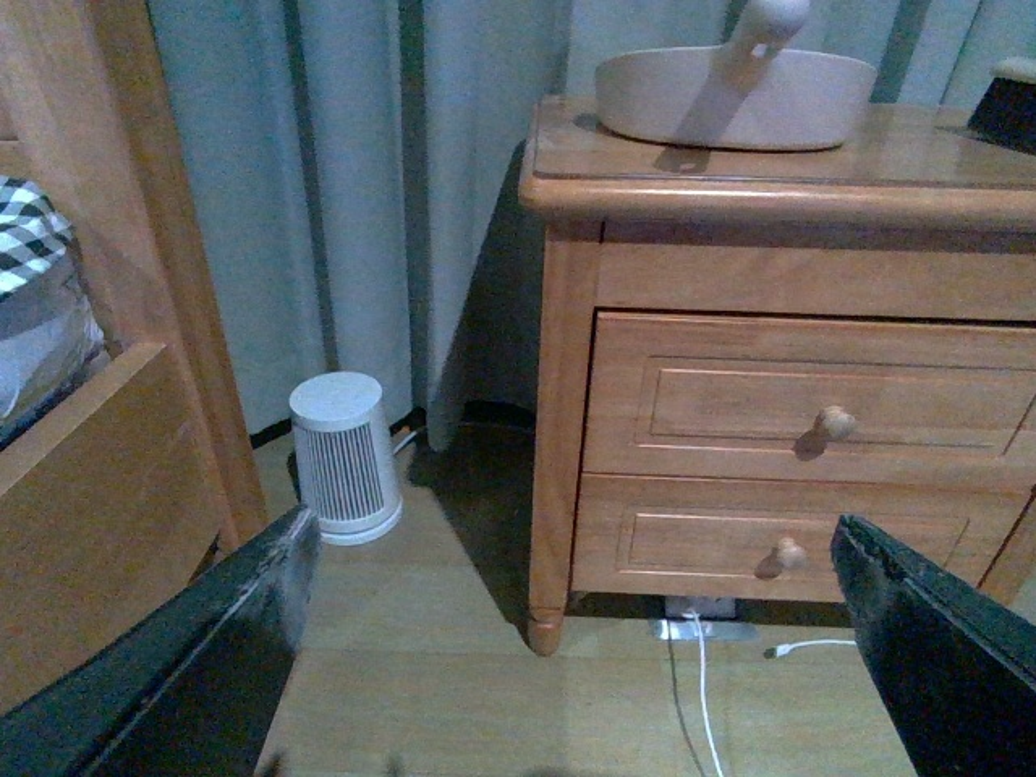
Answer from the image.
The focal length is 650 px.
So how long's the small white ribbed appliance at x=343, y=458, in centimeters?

22.5 cm

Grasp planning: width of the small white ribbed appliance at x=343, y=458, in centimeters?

12.4 cm

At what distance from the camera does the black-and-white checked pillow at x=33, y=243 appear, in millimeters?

369 mm

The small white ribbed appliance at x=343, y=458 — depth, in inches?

31.0 in

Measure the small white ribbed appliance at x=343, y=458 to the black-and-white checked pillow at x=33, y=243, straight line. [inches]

17.9 in

